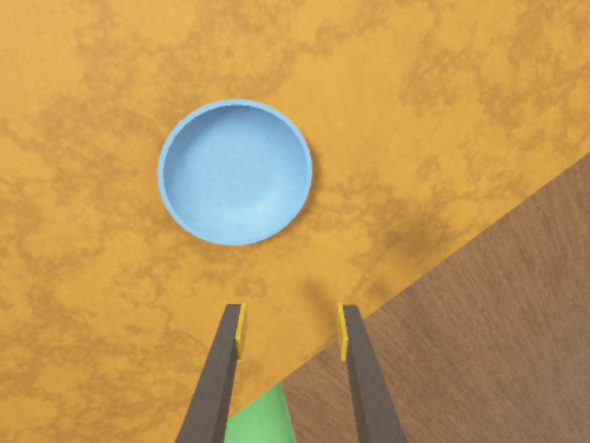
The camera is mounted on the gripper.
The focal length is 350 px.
1. Please tell me the depth of the bowl @ (235, 172) as seen from the camera. Answer in cm. Roughly is fine. Answer in a sentence.
I'd say 23 centimeters.
2. How far is the bowl @ (235, 172) from the spot at (436, 131), in cm? Roughly is fine. Tell me briefly.
About 15 centimeters apart.
3. Determine whether the spot at (35, 207) is positioned farther from the camera than the spot at (317, 271).
no
4. What's the distance from my viewpoint to the spot at (108, 254), in cm? Roughly is fine. Tell me briefly.
Around 23 centimeters.
5. Please tell me the depth of the spot at (90, 21) as seen from the camera. Answer in cm. Roughly is fine. Tell me briefly.
About 18 centimeters.
6. Give me the depth of the spot at (436, 131). Answer in cm. Roughly is fine. Tell me briefly.
Estimated at 26 centimeters.
7. How far would I have to move to get from the spot at (108, 254) to the spot at (90, 21) in a straight line, in cm? Roughly is fine. Tell me briefly.
Looks like 14 centimeters.
8. Please tell me whether the spot at (551, 56) or the spot at (160, 179) is farther from the camera. Answer in a sentence.
The farther one is the spot at (551, 56).
